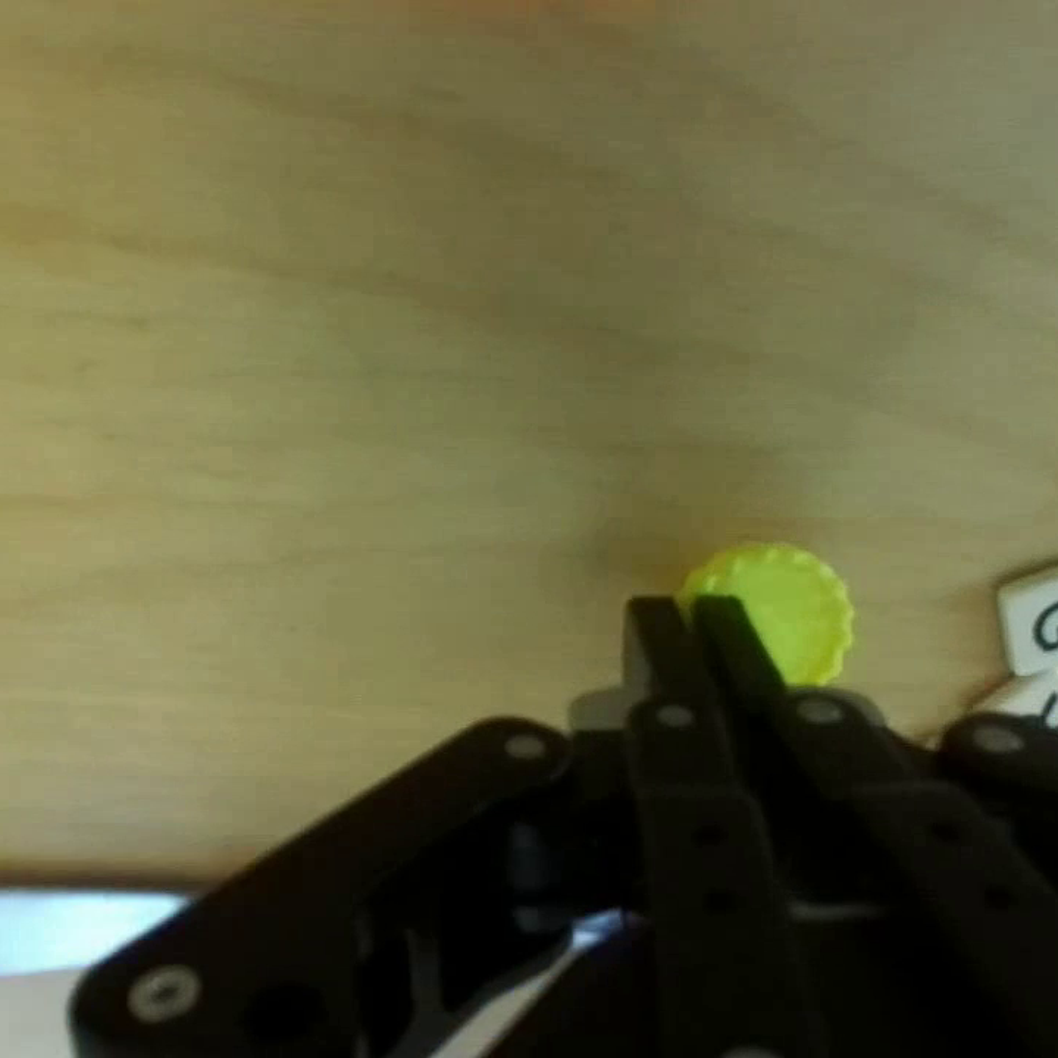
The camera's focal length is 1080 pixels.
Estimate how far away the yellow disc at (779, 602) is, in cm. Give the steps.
True size ≈ 2.6 cm
Opposite edges: (717, 556), (845, 652)
Size in pixels = √((845 - 717)² + (652 - 556)²) = 160 px
Depth = focal length × true size / size in pixels = 1080 × 2.6 / 160 = 17.6 cm
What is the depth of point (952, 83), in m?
0.15
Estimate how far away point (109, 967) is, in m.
0.09
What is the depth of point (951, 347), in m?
0.17
